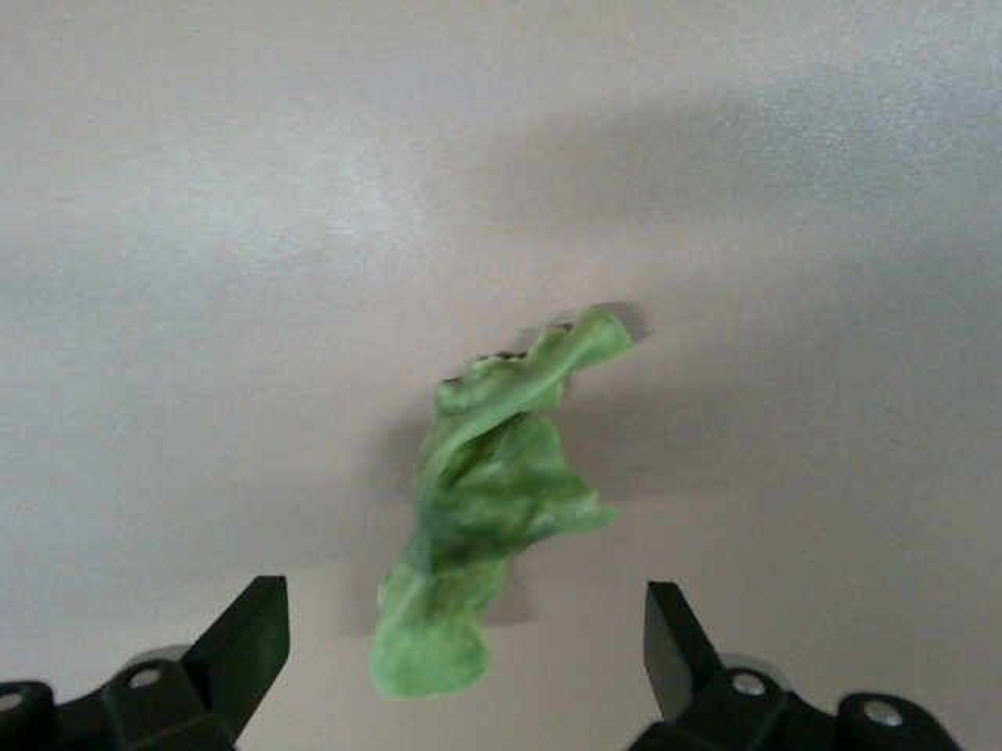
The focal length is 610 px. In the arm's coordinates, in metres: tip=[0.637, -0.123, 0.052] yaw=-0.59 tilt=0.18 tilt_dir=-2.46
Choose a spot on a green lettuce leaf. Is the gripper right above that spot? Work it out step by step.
Green lettuce leaf: at (495, 488)
Going straight down, the gripper lands at: (475, 567)
Gap right in the picture ≈ 0.007 m
Gap up in the picture ≈ 0.024 m
Picture right, in the arm's axes = (cos(yaw), sin(yaw)) = (cos(-0.59), sin(-0.59)) = (0.831, -0.556)
Picture up, in the arm's axes = (-sin(yaw), cos(yaw)) = (0.556, 0.831)
Move = gap right · picture right + gap up · picture up = 0.007 · (0.831, -0.556) + 0.024 · (0.556, 0.831) = (0.019, 0.016) m
New position = tip + move = (0.637, -0.123) + (0.019, 0.016) = (0.656, -0.107) m
Length of the move = √(0.019² + 0.016²) = 0.025 m
Lined up (within 0.02 m)? 0.025 ≥ 0.02, so no
